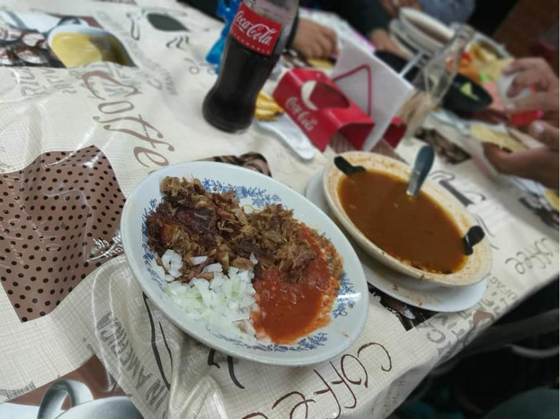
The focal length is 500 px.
Input: The white saucer under bowl located at (399, 279) — depth?
Output: The camera is 0.442 m from the white saucer under bowl located at (399, 279).
Input: The black bowl located at (453, 91) — depth?
Output: The camera is 0.794 m from the black bowl located at (453, 91).
Input: The ceramic bowl of soup located at (407, 222) — depth?
Output: The camera is 0.491 m from the ceramic bowl of soup located at (407, 222).
Input: The napkin dispenser located at (321, 107) — depth?
Output: The camera is 0.625 m from the napkin dispenser located at (321, 107).
Input: The spot at pixel (442, 78) — depth?
Output: The camera is 0.730 m from the spot at pixel (442, 78).
